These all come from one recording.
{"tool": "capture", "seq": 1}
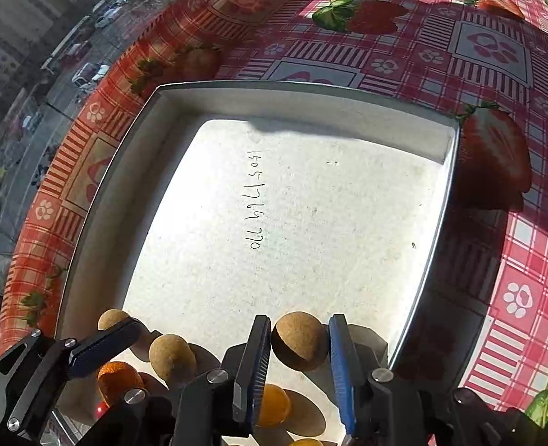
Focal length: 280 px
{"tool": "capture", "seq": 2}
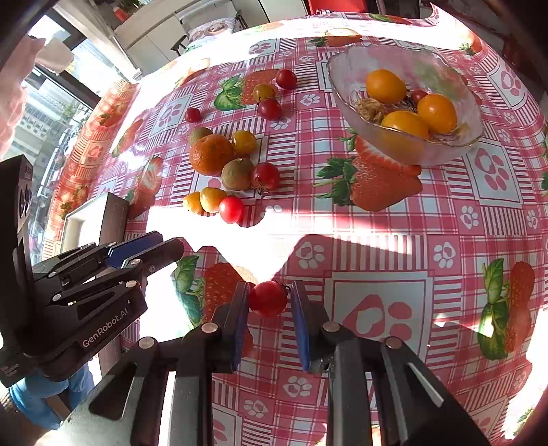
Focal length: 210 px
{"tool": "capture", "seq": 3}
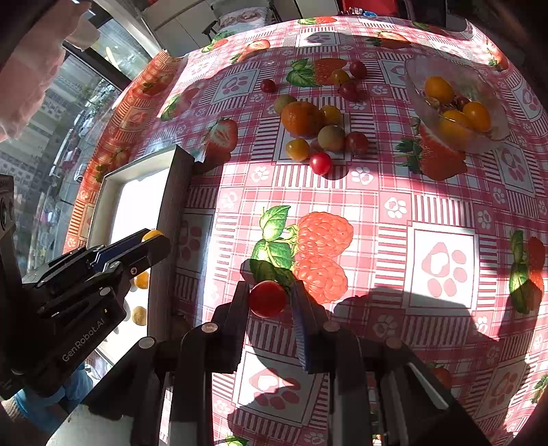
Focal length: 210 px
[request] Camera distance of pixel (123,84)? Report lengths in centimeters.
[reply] The scene depth at pixel (123,84) is 101.0 cm.
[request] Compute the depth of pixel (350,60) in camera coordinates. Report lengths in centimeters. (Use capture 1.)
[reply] The camera is separated from pixel (350,60) by 18.1 cm.
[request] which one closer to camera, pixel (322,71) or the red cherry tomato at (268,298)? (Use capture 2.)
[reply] Between pixel (322,71) and the red cherry tomato at (268,298), the one that comes first in depth is the red cherry tomato at (268,298).
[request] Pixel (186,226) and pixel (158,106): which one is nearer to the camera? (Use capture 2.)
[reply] Of the two, pixel (186,226) and pixel (158,106), the one nearest the camera is pixel (186,226).
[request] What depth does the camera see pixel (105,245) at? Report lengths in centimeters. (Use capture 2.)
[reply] Pixel (105,245) has a depth from the camera of 14.2 cm.
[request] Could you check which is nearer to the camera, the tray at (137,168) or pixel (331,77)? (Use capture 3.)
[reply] Of the tray at (137,168) and pixel (331,77), the camera is closer to pixel (331,77).
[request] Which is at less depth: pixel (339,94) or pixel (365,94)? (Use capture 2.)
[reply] Out of pixel (339,94) and pixel (365,94), closest to the camera is pixel (339,94).
